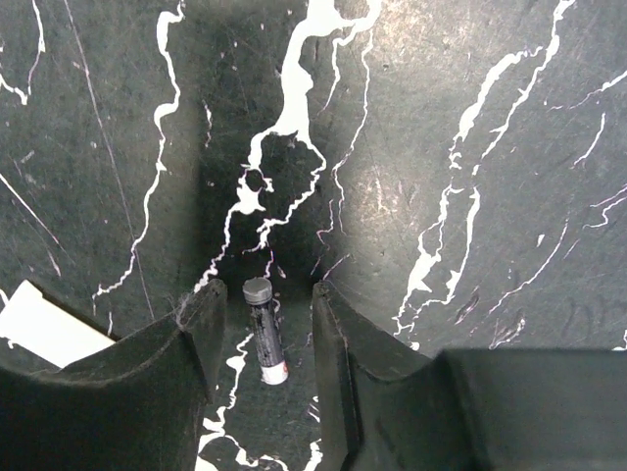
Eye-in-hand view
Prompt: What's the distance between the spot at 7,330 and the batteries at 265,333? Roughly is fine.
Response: 10 cm.

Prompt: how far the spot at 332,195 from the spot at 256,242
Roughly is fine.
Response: 3 cm.

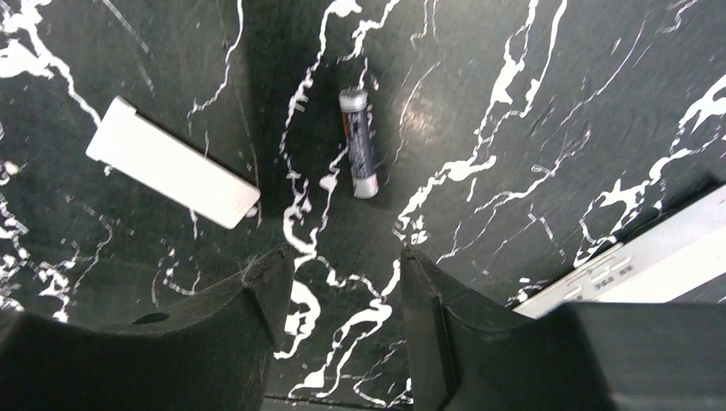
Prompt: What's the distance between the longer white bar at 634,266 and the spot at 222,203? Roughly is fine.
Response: 20 cm.

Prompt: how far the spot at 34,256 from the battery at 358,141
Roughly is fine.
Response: 16 cm.

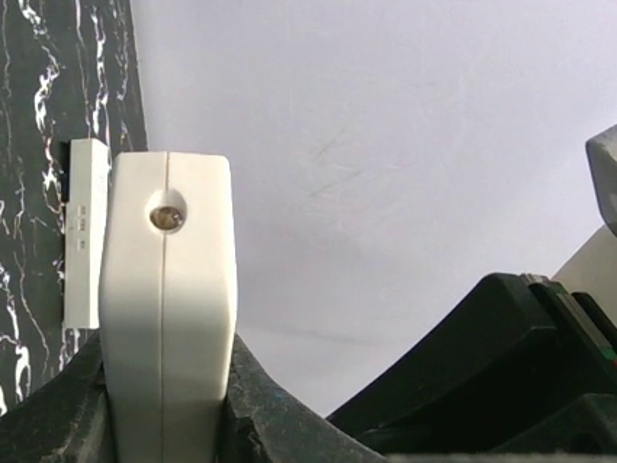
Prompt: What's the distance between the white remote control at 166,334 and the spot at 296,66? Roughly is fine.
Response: 68 cm.

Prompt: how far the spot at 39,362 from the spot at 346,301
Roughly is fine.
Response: 45 cm.

